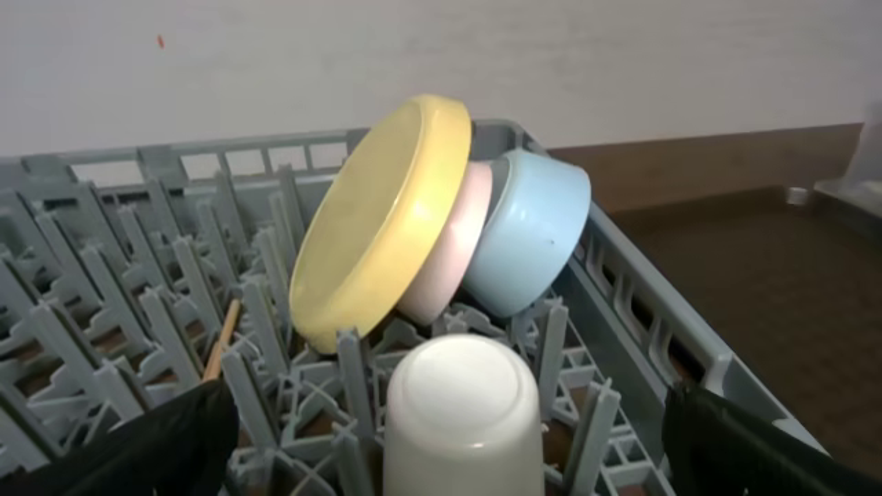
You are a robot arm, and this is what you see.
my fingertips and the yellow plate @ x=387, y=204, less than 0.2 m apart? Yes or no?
Yes

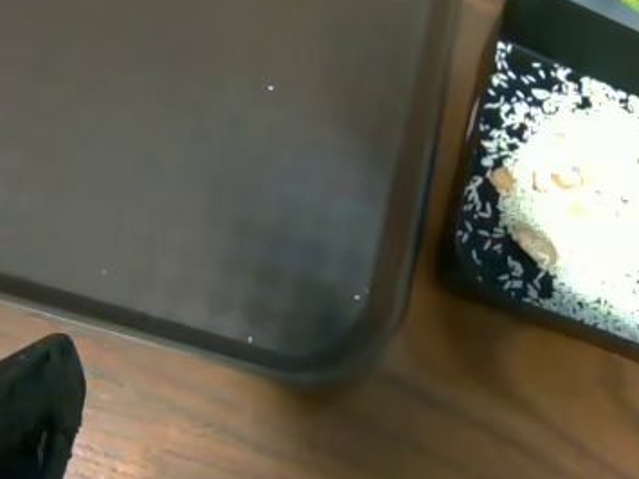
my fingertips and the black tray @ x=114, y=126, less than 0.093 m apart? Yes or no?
No

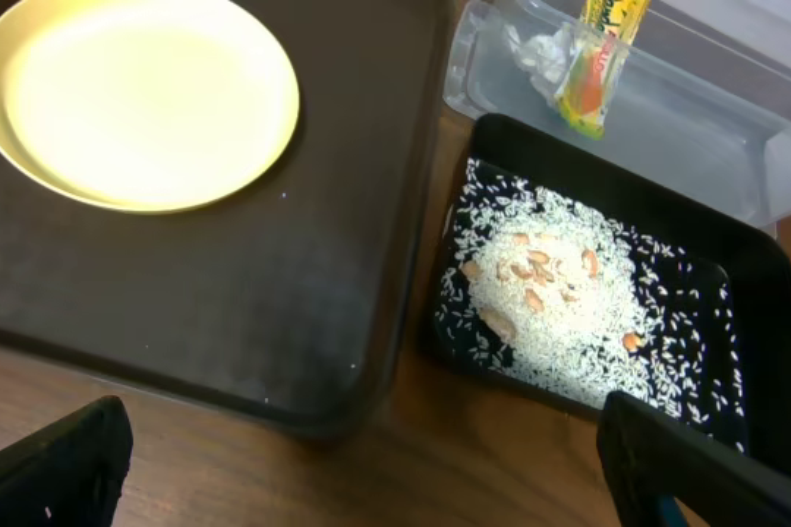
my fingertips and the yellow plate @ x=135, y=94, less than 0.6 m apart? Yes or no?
Yes

